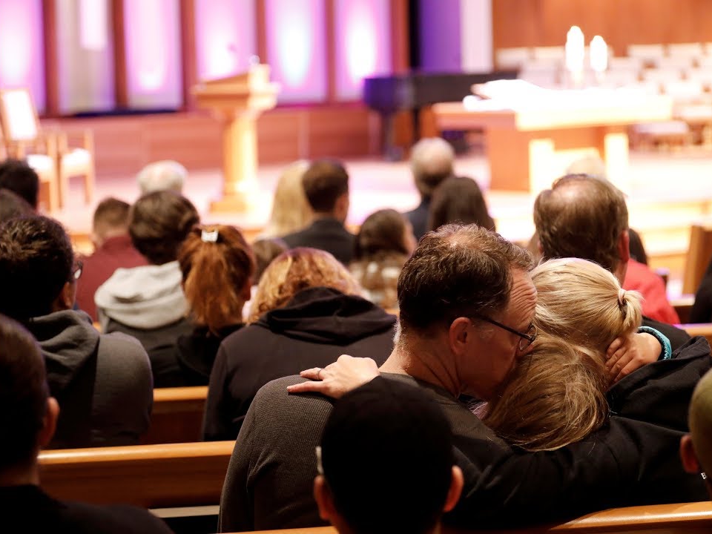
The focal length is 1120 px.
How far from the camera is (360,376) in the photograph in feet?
6.10

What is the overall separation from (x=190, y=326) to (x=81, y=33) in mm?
10132

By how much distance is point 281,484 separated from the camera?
1.96m

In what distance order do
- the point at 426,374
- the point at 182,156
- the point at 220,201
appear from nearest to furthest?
the point at 426,374
the point at 220,201
the point at 182,156

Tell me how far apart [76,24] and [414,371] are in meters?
11.8

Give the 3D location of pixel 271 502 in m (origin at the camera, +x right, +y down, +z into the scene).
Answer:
(-0.15, 0.41, 1.98)

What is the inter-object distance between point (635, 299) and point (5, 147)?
7891 mm

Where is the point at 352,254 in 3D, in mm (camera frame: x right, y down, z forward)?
(-15, -54, 4941)

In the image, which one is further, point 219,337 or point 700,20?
point 700,20

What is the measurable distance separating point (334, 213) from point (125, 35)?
8.80 meters

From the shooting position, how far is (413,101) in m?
12.9

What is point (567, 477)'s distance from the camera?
5.94 ft

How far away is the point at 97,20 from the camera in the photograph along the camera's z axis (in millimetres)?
13007

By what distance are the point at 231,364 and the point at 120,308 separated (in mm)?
859

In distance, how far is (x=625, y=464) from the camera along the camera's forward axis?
74.9 inches

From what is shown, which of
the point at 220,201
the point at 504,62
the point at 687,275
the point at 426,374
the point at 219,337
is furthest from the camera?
the point at 504,62

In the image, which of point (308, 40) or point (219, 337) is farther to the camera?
point (308, 40)

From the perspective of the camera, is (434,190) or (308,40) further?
(308,40)

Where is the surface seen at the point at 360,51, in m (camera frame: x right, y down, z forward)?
(0.06, -2.85, 14.87)

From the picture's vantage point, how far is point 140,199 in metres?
3.98

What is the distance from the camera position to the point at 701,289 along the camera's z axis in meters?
3.94

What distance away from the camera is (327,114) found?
1448cm

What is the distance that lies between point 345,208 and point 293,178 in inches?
15.4
